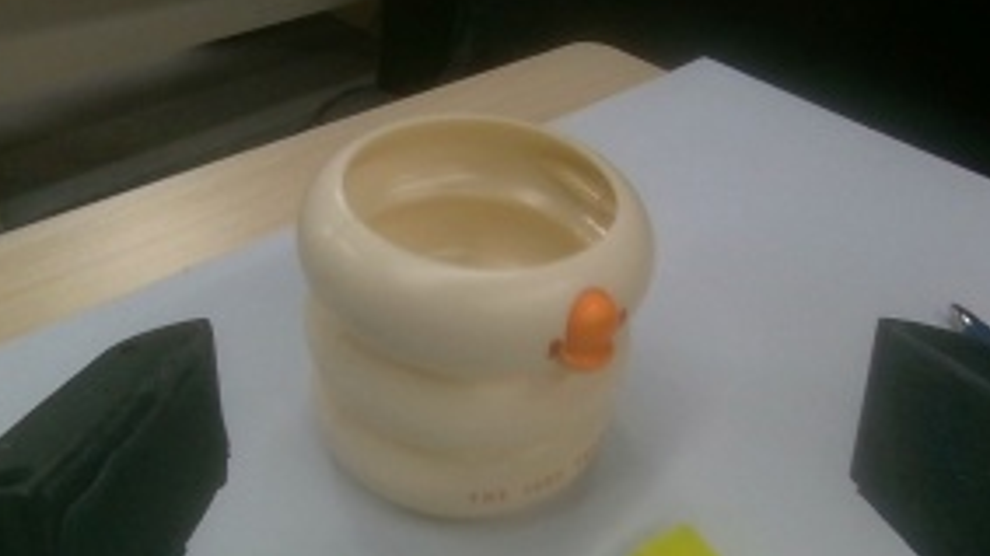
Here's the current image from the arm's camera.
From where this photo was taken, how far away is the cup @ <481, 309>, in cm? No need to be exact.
19 centimeters.
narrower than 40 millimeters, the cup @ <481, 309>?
No.
